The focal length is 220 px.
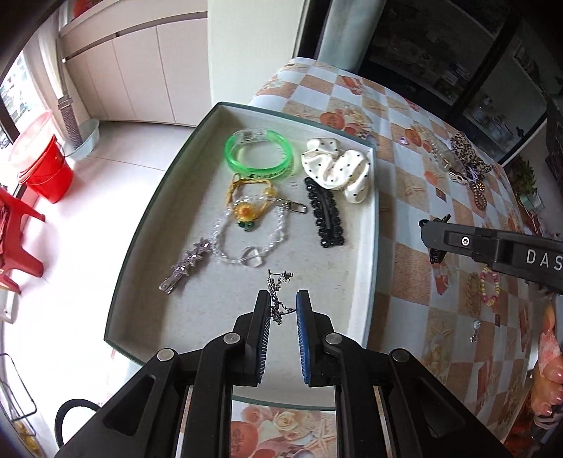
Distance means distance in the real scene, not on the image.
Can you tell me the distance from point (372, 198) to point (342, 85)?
323mm

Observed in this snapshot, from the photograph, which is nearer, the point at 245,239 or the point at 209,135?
the point at 245,239

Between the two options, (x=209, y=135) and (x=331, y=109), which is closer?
(x=209, y=135)

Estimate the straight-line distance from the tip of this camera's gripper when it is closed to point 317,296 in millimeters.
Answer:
72

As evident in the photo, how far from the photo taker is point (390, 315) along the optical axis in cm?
20.0

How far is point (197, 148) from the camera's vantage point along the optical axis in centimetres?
22.1

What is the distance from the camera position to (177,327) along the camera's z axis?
6.40 inches

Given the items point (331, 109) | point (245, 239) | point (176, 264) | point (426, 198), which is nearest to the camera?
point (176, 264)

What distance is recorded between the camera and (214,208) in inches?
8.16

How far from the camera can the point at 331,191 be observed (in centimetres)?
23.9

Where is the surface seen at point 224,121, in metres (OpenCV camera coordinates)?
(-0.079, -0.157, 0.250)

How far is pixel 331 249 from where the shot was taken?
213mm

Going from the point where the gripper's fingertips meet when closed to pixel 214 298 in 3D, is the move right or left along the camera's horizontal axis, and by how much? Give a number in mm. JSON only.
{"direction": "left", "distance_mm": 61}

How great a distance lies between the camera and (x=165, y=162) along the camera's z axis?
0.880 metres

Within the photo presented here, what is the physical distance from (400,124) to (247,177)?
13.43 inches

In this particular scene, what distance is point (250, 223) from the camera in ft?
0.661

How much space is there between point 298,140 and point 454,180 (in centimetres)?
31.1

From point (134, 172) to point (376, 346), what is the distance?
3.747ft

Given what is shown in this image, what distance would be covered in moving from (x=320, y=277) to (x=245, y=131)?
0.186 meters

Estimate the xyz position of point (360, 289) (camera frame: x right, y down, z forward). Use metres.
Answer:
(0.072, 0.046, 0.193)

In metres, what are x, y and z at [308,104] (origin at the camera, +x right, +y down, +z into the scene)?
(0.040, -0.226, 0.310)

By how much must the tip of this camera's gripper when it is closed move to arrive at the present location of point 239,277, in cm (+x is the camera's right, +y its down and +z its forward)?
(-4.0, -0.2, 5.7)

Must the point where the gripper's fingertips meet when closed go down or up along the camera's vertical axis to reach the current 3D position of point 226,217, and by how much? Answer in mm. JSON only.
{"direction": "up", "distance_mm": 57}

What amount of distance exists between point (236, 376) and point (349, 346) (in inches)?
1.63

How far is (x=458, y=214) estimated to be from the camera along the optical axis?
276mm

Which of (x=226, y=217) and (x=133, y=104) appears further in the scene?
(x=133, y=104)

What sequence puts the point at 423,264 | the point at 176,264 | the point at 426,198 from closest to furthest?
the point at 176,264 → the point at 423,264 → the point at 426,198
